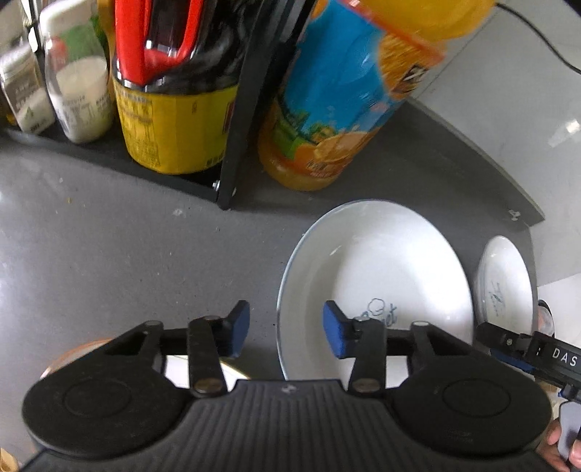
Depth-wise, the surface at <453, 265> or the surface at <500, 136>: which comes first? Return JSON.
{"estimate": "surface at <453, 265>"}
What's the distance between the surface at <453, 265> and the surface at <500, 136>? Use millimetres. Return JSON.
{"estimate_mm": 248}
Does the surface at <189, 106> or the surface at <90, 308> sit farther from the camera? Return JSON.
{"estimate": "surface at <90, 308>"}
